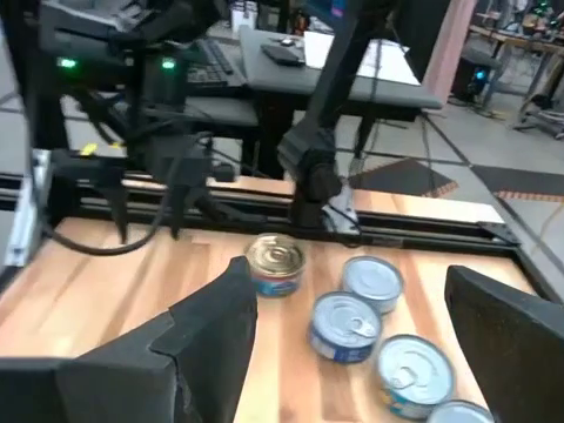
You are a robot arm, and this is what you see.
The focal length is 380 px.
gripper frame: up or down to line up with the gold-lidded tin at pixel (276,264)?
down

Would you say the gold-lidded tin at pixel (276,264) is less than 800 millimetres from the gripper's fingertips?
yes

